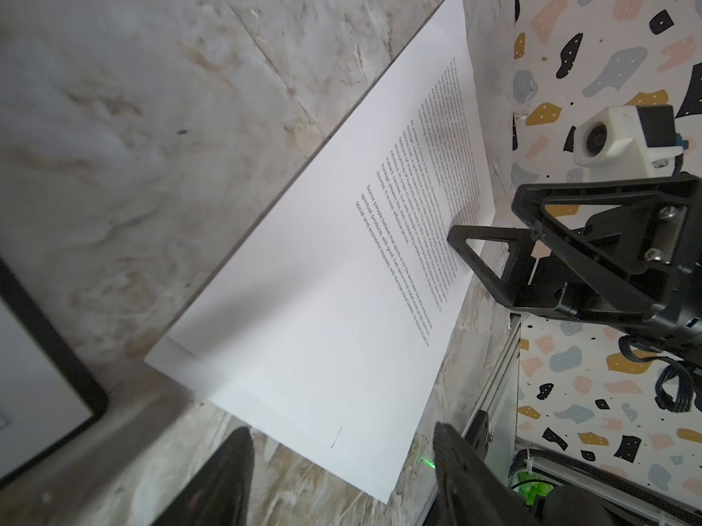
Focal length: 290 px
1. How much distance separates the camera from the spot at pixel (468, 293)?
0.313 m from the camera.
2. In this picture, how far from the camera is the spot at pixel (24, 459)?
It's 0.069 m away.
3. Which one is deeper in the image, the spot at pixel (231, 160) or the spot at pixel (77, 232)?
That would be the spot at pixel (231, 160).
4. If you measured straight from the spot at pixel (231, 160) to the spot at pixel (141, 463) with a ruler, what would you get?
My estimate is 0.099 m.
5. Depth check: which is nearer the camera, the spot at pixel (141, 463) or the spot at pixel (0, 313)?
The spot at pixel (0, 313) is in front.
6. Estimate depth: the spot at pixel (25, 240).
0.070 m.
